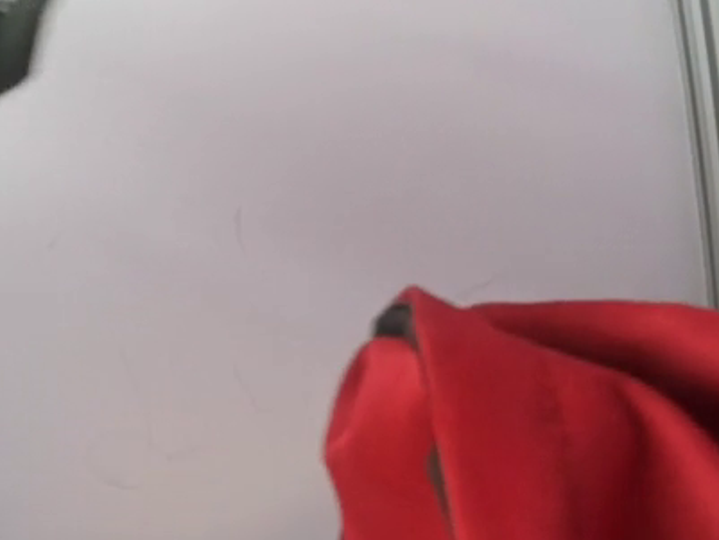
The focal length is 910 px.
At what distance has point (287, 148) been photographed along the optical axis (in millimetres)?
680

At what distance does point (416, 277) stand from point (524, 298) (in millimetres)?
102

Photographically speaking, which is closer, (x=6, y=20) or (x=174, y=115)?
(x=6, y=20)

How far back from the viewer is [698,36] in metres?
0.72

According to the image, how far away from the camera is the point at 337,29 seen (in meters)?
0.66

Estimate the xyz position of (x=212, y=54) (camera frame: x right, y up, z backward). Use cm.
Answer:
(-10.5, 15.4, -64.4)

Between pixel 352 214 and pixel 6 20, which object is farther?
pixel 352 214

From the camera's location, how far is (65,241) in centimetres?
65.5

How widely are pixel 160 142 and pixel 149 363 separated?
0.17 metres

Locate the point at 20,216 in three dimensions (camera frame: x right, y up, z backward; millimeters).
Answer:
(-245, 40, -640)

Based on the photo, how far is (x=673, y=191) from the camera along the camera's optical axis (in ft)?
2.57

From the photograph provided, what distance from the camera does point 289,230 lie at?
700 millimetres

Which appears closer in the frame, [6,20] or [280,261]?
[6,20]

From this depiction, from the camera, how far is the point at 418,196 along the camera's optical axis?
72.0cm

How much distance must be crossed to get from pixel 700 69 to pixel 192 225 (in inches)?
17.16

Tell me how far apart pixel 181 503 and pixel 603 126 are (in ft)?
1.55

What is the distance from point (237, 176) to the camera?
676 mm
